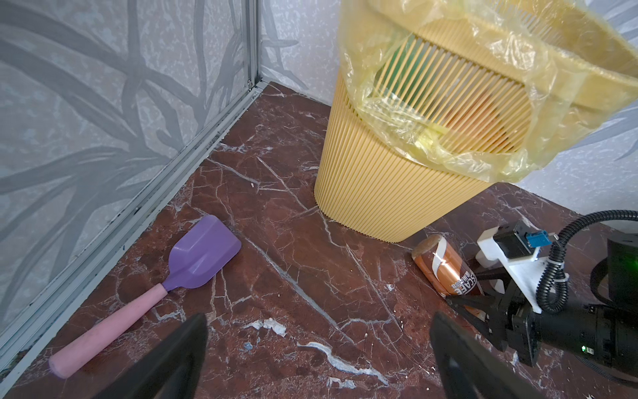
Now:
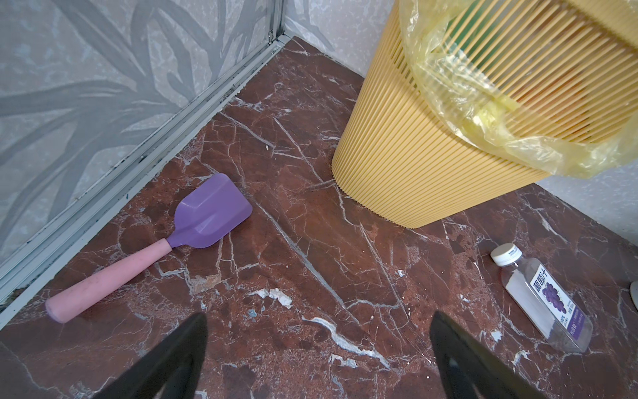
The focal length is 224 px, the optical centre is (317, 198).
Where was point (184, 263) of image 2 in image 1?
[180, 305]
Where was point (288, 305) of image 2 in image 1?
[283, 333]
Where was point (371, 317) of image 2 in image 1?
[365, 335]
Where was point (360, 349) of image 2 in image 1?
[357, 369]
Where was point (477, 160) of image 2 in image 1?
[431, 175]
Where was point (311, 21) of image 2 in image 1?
[284, 66]
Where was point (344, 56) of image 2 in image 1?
[317, 92]
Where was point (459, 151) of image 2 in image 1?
[414, 169]
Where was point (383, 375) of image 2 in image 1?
[383, 392]
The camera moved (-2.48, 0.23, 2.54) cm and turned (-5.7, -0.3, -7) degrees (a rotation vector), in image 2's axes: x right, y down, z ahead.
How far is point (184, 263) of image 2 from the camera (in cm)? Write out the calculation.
Same point in image 1: (180, 305)
Lens distortion: small, but non-square pixels can throw off triangulation
Depth by eye ≈ 27.0 cm
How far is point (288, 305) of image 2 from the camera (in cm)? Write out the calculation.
Same point in image 1: (283, 333)
Lens distortion: small, but non-square pixels can throw off triangulation
Depth by eye ≈ 28.2 cm
